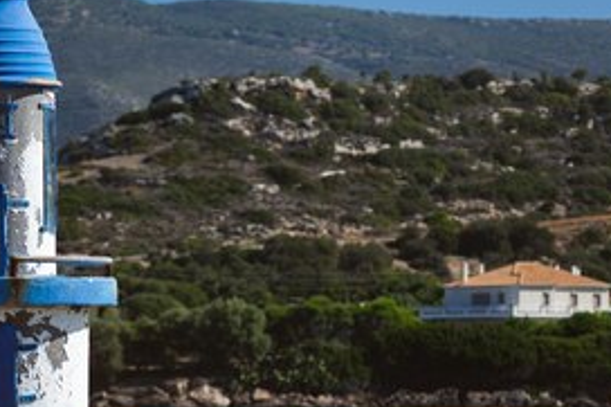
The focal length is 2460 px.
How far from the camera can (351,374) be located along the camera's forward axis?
7895 centimetres

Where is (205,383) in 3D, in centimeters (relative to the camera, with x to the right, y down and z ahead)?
(-307, 553, 7570)

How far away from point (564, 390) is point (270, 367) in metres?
9.76

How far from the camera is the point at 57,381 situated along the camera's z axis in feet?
40.9

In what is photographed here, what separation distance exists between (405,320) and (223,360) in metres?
6.69

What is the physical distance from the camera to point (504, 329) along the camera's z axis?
78075 millimetres

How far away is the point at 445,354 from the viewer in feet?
259

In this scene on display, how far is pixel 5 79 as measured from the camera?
12.5 metres

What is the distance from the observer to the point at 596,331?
78.7 m

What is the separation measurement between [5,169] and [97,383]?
6187cm

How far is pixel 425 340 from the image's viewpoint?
3077 inches

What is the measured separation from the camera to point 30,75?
12.6 m

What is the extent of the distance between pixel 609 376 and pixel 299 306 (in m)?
10.2

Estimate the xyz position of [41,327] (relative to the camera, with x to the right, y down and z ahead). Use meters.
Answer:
(-1.32, 0.62, 12.34)

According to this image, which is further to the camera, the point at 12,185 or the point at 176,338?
the point at 176,338

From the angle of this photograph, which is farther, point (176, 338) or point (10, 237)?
point (176, 338)

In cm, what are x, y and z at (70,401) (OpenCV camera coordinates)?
(-120, 101, 1256)

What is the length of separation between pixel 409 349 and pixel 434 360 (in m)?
0.96

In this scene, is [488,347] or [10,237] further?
[488,347]

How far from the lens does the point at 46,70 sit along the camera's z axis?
12.6 m

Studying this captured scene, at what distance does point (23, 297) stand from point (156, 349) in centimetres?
6376
